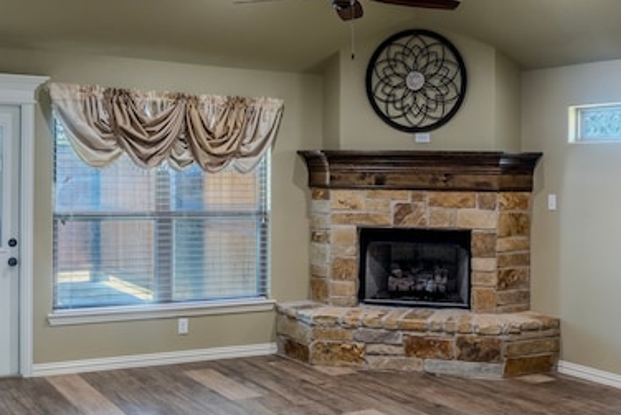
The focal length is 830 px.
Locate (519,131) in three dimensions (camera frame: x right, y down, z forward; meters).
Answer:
(1.68, -0.61, 6.62)

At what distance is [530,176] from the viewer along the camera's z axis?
6.48 meters

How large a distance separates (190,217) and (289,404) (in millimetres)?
1929

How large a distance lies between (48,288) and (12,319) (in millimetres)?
324

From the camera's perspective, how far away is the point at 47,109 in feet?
20.1

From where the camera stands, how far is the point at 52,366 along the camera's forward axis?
6.19 metres

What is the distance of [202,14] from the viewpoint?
19.2 ft

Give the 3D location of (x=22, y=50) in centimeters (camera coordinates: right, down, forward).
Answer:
(-205, -112, 601)

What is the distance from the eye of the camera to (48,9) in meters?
5.53

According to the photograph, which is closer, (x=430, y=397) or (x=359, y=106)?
(x=430, y=397)

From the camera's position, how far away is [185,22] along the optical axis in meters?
5.94

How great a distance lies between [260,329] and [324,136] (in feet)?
5.58

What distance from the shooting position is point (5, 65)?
5967 mm

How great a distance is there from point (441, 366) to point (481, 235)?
104cm

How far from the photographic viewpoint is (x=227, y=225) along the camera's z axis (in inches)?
270

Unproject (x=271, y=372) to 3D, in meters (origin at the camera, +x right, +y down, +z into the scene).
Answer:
(-0.29, 1.23, 6.28)

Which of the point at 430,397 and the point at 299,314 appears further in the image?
the point at 299,314

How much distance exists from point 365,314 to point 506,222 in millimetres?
1297

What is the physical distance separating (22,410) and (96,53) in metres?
2.57

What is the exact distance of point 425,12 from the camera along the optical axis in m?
6.25
